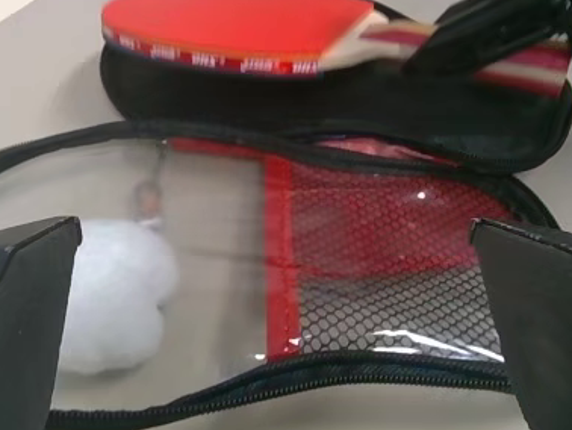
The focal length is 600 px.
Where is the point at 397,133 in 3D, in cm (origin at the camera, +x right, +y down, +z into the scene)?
(5.1, -3.7, 28.4)

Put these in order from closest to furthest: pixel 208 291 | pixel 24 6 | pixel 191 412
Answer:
pixel 191 412 < pixel 208 291 < pixel 24 6

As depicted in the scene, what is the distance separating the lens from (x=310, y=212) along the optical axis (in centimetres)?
25.8

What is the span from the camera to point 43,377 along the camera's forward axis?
0.267 ft

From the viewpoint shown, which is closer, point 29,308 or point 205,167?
point 29,308

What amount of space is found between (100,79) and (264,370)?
242 mm

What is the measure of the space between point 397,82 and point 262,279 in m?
0.13

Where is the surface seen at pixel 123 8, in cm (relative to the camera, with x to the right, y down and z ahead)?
(-9.5, -12.0, 33.6)

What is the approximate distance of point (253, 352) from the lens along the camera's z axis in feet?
0.75

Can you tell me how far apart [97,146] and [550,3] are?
0.739 ft

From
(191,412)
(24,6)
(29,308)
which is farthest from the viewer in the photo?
(24,6)

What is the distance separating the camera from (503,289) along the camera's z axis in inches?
3.87

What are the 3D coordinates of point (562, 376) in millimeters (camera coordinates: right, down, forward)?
(35, 21, 82)

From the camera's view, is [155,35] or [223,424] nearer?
[223,424]

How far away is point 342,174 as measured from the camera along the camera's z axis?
27.5cm

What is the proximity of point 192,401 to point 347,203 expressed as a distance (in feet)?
0.38

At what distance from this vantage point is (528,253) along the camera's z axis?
0.297ft

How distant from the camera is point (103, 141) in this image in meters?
0.31

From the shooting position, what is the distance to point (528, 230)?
0.09 metres

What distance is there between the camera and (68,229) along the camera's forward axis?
0.10 meters

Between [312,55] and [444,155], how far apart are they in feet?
0.26

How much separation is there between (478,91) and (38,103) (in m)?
0.25
